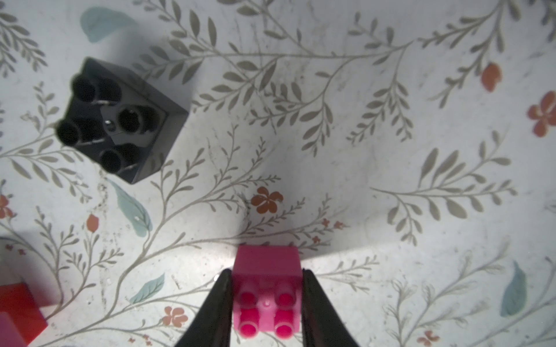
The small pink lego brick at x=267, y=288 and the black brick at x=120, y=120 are 8 centimeters apart.
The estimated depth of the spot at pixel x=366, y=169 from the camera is 9 centimeters.
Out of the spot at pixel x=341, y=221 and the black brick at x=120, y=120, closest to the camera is the black brick at x=120, y=120.
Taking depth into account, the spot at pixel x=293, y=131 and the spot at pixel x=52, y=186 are 12 centimeters apart.
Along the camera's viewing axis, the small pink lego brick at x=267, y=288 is 8 centimeters out.
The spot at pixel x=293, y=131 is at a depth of 9 centimeters.
